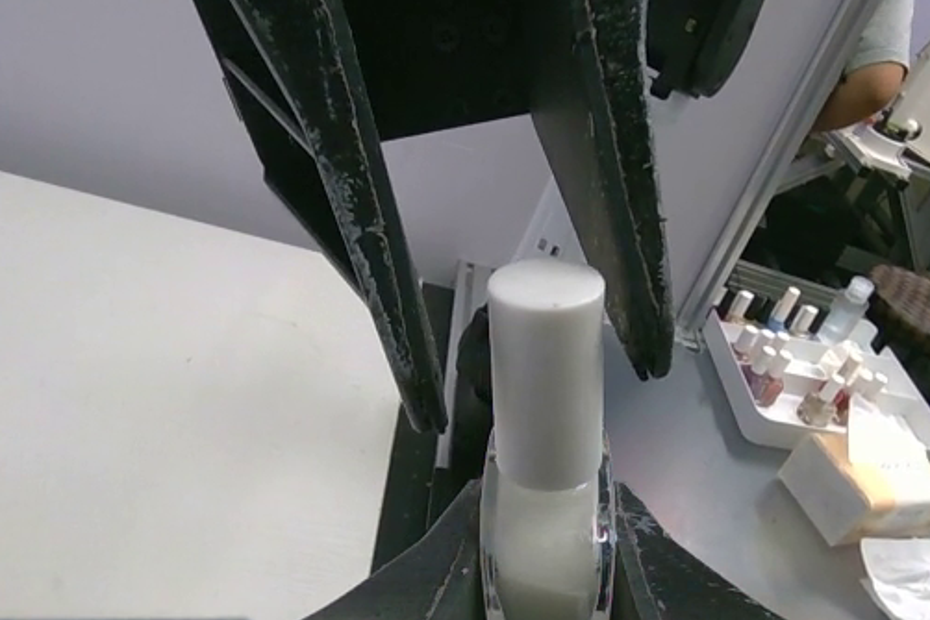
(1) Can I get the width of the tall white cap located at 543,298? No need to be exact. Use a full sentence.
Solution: The tall white cap located at 543,298 is approximately 15 millimetres in width.
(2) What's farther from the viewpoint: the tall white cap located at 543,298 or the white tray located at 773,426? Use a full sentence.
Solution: Between the white tray located at 773,426 and the tall white cap located at 543,298, the one that lies farther from the camera is the white tray.
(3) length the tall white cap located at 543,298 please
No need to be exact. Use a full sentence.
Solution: In the real world, the longest dimension of the tall white cap located at 543,298 is about 34 millimetres.
